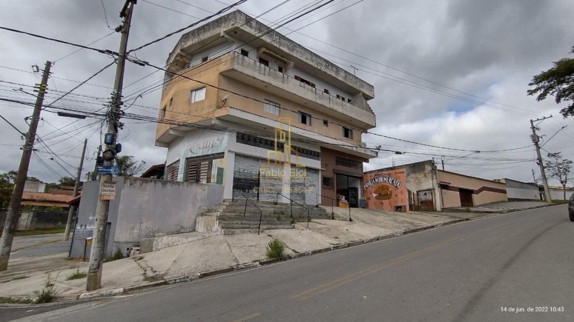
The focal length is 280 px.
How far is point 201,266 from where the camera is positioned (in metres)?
8.59

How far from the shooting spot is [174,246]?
11.0m

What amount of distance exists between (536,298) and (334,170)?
19.1 m

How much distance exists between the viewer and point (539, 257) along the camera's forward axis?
6699 millimetres

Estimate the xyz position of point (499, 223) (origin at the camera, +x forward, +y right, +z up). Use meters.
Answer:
(14.27, 10.82, -3.21)

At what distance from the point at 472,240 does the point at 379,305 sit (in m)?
7.37

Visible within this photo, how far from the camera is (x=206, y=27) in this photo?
60.9ft

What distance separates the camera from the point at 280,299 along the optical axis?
500 cm

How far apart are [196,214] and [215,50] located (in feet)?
37.5

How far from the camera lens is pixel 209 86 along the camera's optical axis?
57.4 feet

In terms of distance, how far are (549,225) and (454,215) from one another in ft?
31.9

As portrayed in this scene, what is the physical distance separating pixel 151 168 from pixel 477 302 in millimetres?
23549

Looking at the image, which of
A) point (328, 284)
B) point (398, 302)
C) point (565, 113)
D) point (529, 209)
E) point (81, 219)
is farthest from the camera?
point (529, 209)

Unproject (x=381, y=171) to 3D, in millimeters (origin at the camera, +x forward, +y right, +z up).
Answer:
(30094, 10164, -1143)

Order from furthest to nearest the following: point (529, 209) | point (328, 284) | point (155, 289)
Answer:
1. point (529, 209)
2. point (155, 289)
3. point (328, 284)

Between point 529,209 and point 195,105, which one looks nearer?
point 195,105

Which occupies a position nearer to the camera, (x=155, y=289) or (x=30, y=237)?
(x=155, y=289)

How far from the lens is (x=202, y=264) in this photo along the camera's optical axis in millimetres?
8750

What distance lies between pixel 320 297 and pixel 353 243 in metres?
7.34

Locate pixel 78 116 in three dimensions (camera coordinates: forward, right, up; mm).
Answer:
(9789, -7306, 1558)

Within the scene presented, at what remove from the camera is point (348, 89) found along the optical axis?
26.2 metres

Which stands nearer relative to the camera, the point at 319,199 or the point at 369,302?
the point at 369,302

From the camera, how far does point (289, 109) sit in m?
20.6
